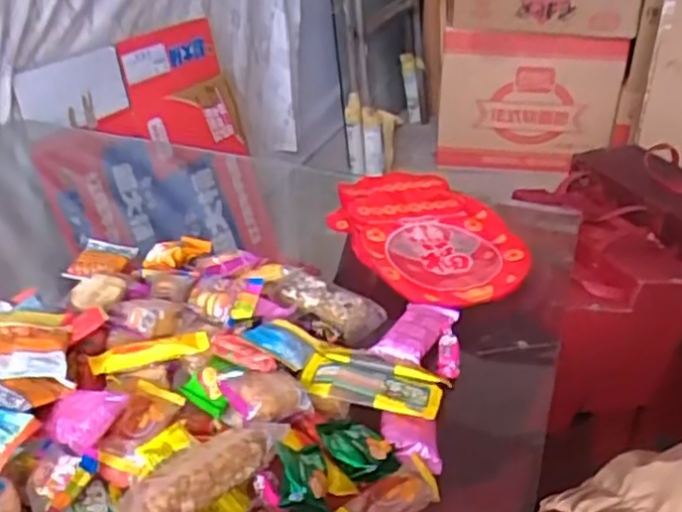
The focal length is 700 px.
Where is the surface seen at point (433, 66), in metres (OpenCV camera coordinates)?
(0.265, -0.538, 2.009)

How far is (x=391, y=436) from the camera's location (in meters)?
0.463

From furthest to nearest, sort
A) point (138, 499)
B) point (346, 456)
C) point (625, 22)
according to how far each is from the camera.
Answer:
1. point (625, 22)
2. point (346, 456)
3. point (138, 499)

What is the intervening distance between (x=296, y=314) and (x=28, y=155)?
2.201 ft

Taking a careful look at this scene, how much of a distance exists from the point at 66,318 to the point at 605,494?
39.1 cm

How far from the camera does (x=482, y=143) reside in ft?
5.784

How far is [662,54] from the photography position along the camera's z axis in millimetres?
1434

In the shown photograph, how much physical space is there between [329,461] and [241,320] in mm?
158

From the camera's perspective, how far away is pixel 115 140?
1075mm

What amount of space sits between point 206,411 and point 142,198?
2.599ft

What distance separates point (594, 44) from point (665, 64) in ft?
0.545

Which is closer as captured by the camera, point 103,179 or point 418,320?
point 418,320

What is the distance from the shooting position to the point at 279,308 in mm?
587

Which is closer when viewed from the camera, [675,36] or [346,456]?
[346,456]

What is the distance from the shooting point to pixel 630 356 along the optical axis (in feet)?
2.748

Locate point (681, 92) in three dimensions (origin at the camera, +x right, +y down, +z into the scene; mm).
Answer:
(711, -341, 1452)

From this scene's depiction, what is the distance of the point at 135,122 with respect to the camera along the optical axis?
118.8 cm

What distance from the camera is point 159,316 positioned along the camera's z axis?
52.7cm

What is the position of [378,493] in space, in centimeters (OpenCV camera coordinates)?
(2.3, 14.5, 42.7)

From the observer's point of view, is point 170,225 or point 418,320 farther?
point 170,225

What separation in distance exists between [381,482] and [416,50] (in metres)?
1.606

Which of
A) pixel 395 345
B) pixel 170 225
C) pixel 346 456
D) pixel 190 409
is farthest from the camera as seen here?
pixel 170 225

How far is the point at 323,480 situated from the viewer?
420mm
